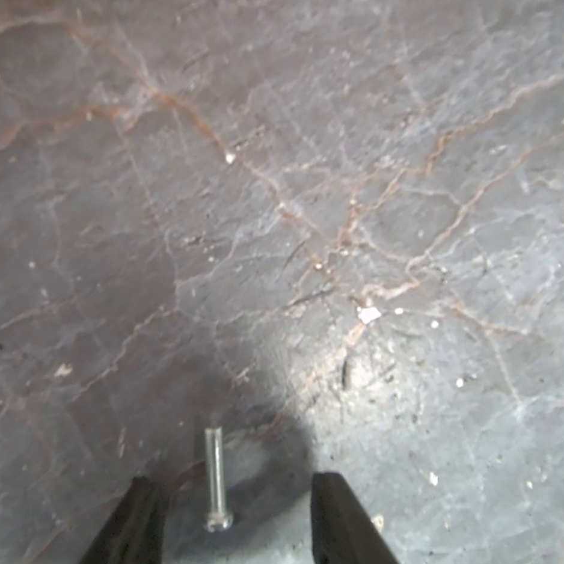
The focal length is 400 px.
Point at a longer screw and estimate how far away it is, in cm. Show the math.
Position in the image: (219, 517)
Edges: (218, 427), (218, 531)
Size in pixels = 531 - 427 = 104 px
Actual size: about 2.5 cm
Depth = focal length * actual size / size in pixels = 400 * 2.5 / 104 = 9.6 cm
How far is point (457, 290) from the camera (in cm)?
10.0
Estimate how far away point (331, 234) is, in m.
0.093
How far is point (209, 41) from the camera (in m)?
0.083
